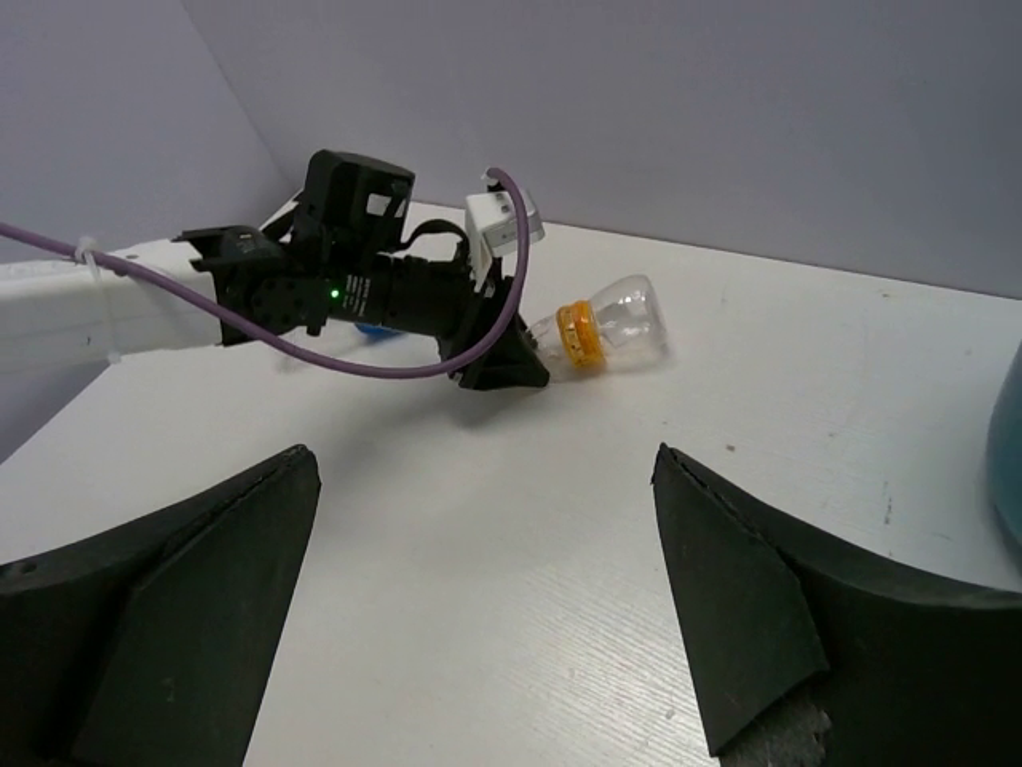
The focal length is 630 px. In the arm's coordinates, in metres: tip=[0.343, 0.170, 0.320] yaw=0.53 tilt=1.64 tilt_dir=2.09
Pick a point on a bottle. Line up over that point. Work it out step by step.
Bottle: pixel (612, 331)
Going straight down, the gripper lands at: (627, 763)
Gap right in the image ≈ 0.029 m (measured in the arm's xy plane; from this camera angle, the point appears left of the landing spot)
Gap up in the image ≈ 0.315 m
Image right, in the arm's axes = (cos(yaw), sin(yaw)) = (cos(0.53), sin(0.53)) = (0.863, 0.506)
Image up, in the arm's axes = (-sin(yaw), cos(yaw)) = (-0.506, 0.863)
Move = gap right · image right + gap up · image up = 0.029 · (0.863, 0.506) + 0.315 · (-0.506, 0.863) = (-0.134, 0.287) m
Goal = tip + move = (0.343, 0.170) + (-0.134, 0.287) = (0.209, 0.457) m
Distance to move = √((-0.134)² + 0.287²) = 0.317 m
Lined up before the move (within 0.02 m)? 0.317 ≥ 0.02, so no
